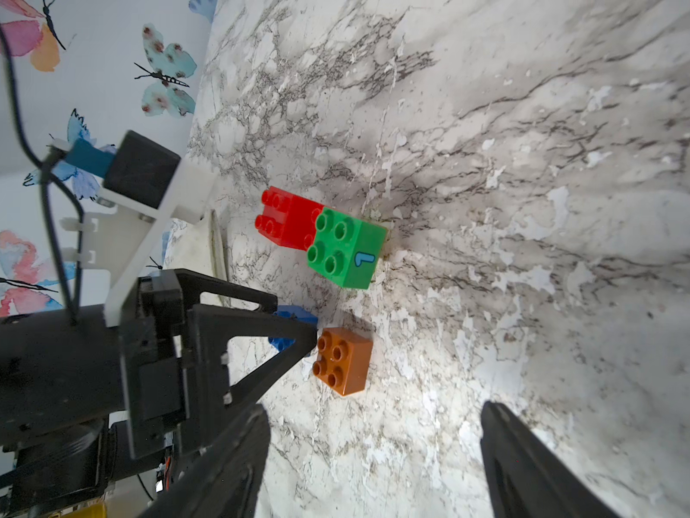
Query: So is the surface at (309,93) further from the camera than 0.7 m, would you say?
Result: No.
Query: Is the surface at (336,217) at less than 0.1 m from the camera?
Result: No.
Query: If I'm looking through this camera, how far away is the orange brick seen at (340,361) (metres)?
Result: 0.182 m.
Query: How far is the red brick seen at (288,220) from where the picture was taken (metres)?
Result: 0.177 m.
Query: Which one is deeper in the image, the surface at (505,432) or the green brick seen at (345,252)?
Result: The green brick seen at (345,252).
